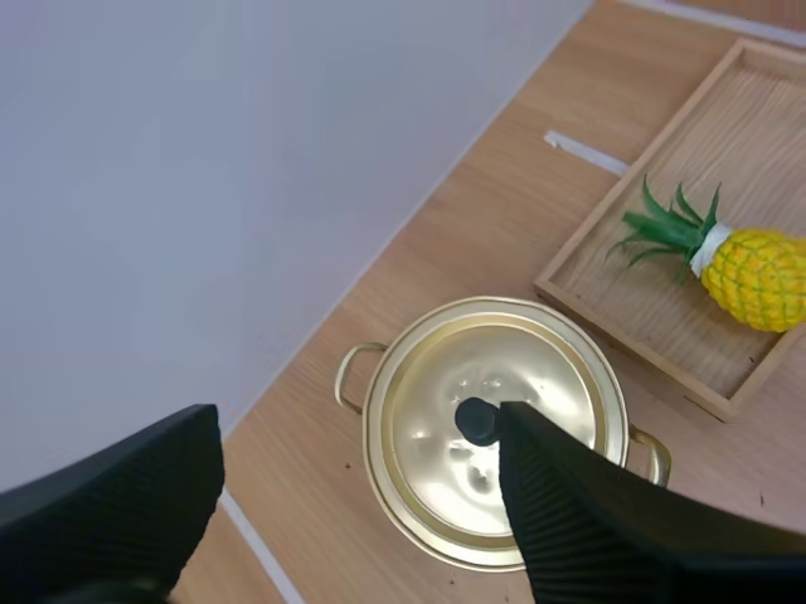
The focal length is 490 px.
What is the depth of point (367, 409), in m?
0.34
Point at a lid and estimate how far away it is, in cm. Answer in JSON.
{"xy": [491, 349], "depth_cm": 32.9}
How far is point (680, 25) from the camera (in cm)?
44.0
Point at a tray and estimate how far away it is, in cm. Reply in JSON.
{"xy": [737, 135], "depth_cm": 37.9}
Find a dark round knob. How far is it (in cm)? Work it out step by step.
Location: (474, 415)
Edge pixels: (476, 398), (476, 444)
Size in the image = 444 - 398 = 46 px
True size ≈ 2.7 cm
Depth = focal length × true size / size in the image = 490 × 2.7 / 46 = 28.8 cm
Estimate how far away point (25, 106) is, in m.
0.22
